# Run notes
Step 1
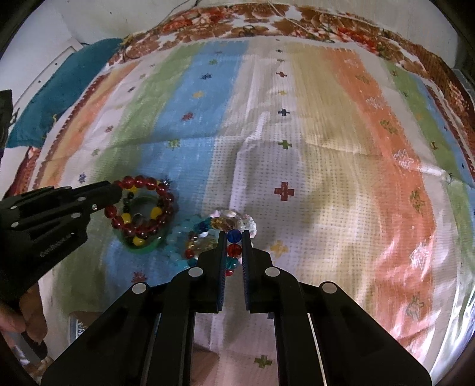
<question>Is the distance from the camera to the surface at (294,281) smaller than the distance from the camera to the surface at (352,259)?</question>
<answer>yes</answer>
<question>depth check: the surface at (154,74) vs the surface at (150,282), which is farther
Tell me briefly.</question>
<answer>The farther one is the surface at (154,74).</answer>
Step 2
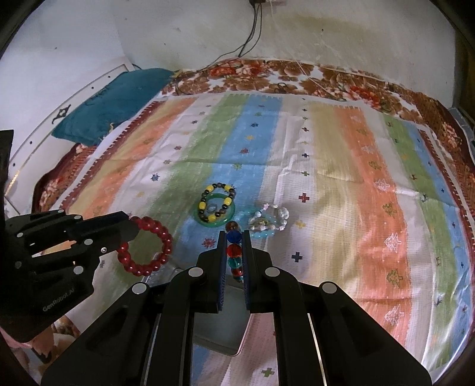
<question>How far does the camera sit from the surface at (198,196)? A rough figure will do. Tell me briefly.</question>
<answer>Roughly 0.35 m.</answer>
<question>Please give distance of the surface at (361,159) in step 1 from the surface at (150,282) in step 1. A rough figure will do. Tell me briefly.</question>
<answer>Roughly 0.28 m in a straight line.</answer>
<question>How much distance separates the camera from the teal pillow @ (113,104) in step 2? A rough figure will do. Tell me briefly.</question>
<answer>Around 0.60 m.</answer>
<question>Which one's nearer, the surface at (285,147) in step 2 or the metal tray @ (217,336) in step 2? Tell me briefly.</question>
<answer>It's the metal tray @ (217,336) in step 2.</answer>
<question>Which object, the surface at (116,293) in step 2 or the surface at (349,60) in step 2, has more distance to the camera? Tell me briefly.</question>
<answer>The surface at (349,60) in step 2 sits farther back.</answer>
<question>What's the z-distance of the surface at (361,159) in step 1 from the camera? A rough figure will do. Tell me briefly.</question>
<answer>0.18 m or so.</answer>
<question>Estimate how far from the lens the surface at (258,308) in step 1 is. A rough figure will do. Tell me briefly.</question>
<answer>Its depth is about 0.07 m.</answer>
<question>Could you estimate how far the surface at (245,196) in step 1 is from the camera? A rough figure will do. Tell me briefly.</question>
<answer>It's 0.18 m away.</answer>
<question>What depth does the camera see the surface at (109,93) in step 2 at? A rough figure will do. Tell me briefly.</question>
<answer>About 0.62 m.</answer>
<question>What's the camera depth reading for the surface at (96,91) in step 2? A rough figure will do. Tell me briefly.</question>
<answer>Close to 0.70 m.</answer>
